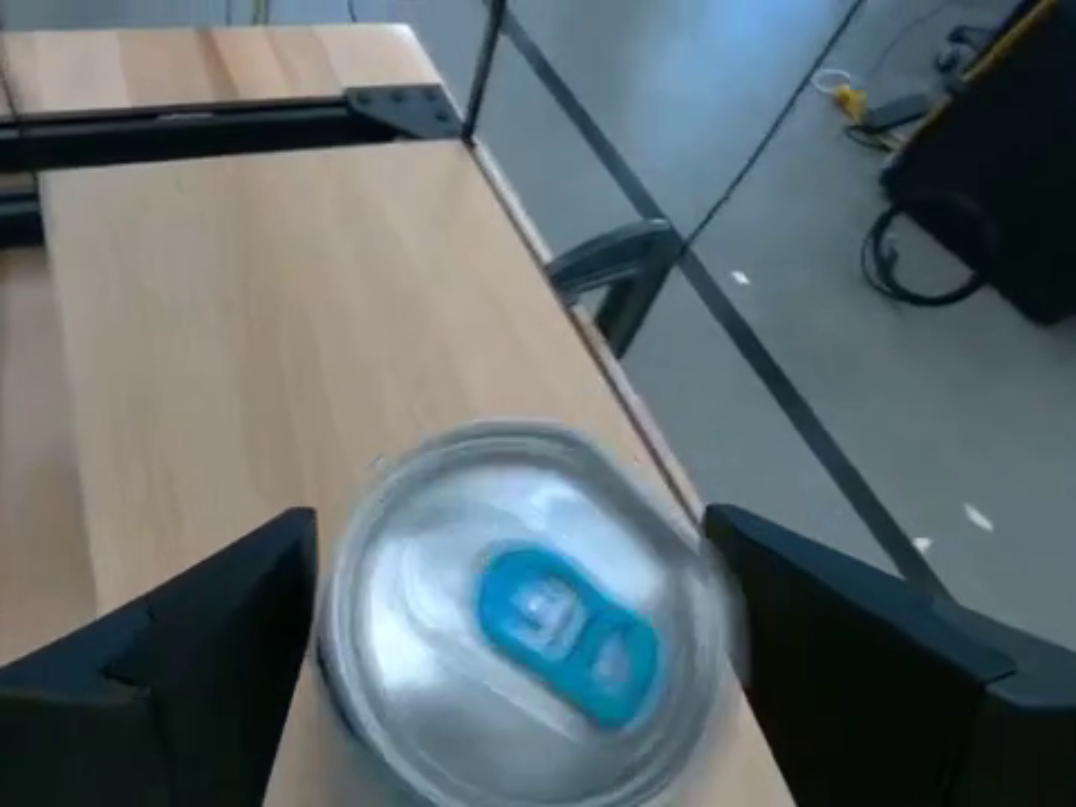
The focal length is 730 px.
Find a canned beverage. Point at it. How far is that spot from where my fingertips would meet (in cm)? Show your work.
Where the fingertips would meet: pixel (520, 530), depth ≈ 10.9 cm
Canned beverage: pixel (527, 639), depth ≈ 9.2 cm
Ahead = object depth - fingertip depth = 9.2 - 10.9 = -1.7 cm
Right of the fingertips ≈ -0.1 cm
Down from the fingertips ≈ 1.1 cm
Distance = √(ahead² + right² + down²) = √((-1.7)² + (-0.1)² + 1.1²) = 2.0 cm
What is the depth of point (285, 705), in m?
0.092
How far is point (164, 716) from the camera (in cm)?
6.2
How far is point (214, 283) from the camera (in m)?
0.285
